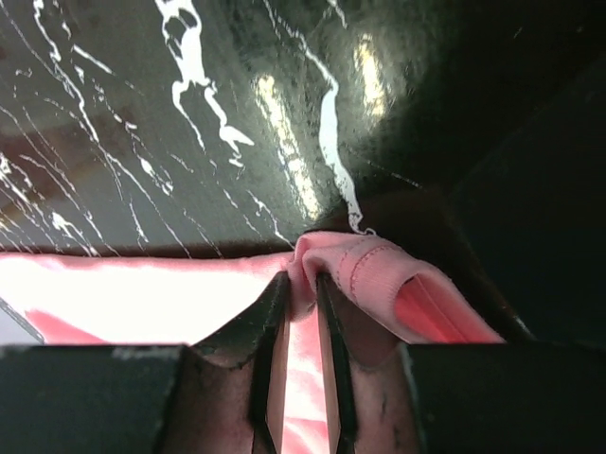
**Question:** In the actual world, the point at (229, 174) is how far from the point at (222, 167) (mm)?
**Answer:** Straight line: 3mm.

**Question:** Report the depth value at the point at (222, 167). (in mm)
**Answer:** Roughly 137mm.

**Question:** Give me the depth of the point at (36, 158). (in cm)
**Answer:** That's 20.7cm.

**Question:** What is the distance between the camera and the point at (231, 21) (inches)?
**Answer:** Estimated at 3.9in.

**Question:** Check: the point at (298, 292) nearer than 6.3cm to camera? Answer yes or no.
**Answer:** No.

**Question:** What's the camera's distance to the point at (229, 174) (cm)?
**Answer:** I'd estimate 13.8cm.

